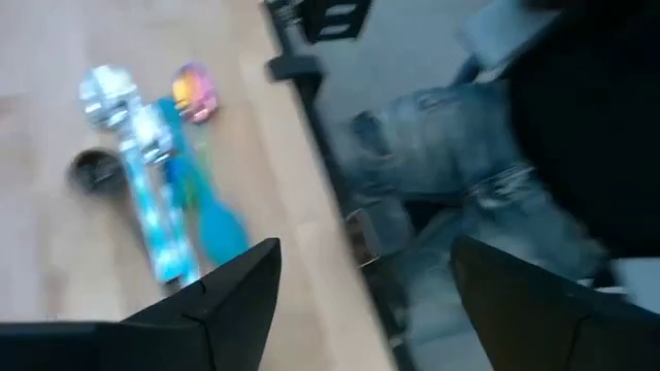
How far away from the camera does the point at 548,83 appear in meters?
0.493

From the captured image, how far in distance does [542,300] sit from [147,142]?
304 mm

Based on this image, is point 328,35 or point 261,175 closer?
point 261,175

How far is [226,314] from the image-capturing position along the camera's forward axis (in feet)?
0.216

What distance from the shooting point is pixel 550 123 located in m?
0.491

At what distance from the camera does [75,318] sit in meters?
0.242

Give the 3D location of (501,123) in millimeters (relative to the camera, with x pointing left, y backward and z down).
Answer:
(-276, -543, -107)

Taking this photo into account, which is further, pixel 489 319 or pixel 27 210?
pixel 27 210

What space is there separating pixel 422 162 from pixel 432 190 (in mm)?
51

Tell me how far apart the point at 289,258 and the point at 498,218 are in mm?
379

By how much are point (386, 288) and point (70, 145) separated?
0.981 feet

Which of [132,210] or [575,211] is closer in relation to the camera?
[132,210]

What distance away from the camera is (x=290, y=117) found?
33.7 cm

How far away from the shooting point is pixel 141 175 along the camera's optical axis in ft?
0.903

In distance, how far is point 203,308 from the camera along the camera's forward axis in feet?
0.203

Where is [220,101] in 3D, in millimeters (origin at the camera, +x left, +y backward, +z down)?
(111, -328, -86)

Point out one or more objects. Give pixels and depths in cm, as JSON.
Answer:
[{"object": "person", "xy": [443, 155], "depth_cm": 56.7}]

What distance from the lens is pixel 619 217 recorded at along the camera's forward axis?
455 mm
